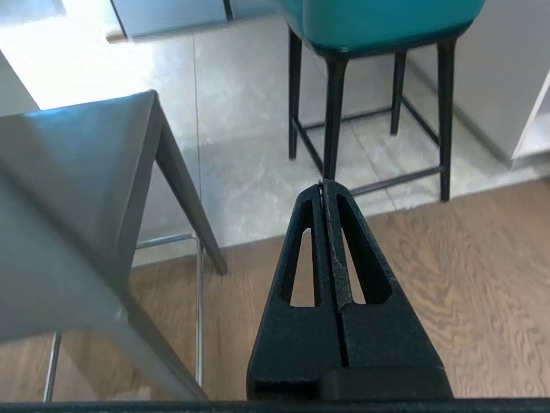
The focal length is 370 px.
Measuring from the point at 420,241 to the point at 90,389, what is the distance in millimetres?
951

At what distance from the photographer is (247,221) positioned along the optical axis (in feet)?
3.973

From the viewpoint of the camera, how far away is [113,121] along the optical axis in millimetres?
590

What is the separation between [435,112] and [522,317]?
0.891 m

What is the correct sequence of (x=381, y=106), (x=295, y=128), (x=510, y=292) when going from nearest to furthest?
(x=510, y=292) → (x=295, y=128) → (x=381, y=106)

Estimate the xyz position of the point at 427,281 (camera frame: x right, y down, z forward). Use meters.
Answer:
(0.415, 0.203, 0.985)

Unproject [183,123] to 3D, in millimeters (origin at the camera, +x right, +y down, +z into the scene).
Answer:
(-397, -365, 1637)

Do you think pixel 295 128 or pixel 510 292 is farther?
pixel 295 128

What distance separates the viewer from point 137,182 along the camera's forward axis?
50.2 cm

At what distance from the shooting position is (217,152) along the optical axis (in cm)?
147.1

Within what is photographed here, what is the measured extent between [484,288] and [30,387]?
1.175 meters

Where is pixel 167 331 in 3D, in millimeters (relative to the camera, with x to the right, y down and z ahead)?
(-284, 330, 990)

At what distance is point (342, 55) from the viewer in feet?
2.481

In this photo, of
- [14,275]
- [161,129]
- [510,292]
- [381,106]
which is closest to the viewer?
[14,275]

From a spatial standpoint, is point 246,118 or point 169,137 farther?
point 246,118

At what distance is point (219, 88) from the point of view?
1807 millimetres

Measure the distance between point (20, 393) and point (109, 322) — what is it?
2.528 ft

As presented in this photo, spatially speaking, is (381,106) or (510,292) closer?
(510,292)

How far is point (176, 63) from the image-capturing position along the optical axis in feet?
6.695

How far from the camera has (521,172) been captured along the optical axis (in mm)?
1190

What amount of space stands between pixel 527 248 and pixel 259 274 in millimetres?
765

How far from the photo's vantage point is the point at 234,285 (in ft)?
3.462

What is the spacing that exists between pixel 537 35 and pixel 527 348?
2.561 feet
